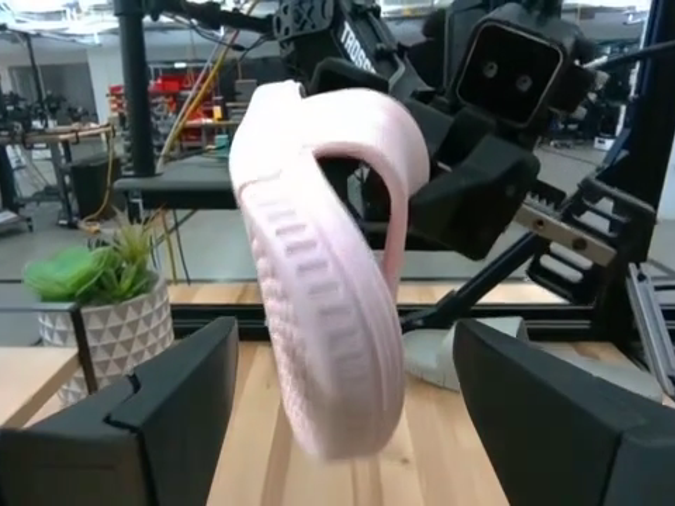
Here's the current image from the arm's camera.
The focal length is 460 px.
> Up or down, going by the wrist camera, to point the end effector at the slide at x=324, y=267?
up
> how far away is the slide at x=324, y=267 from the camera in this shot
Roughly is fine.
119 mm
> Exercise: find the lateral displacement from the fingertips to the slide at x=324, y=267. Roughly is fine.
left: 6 mm
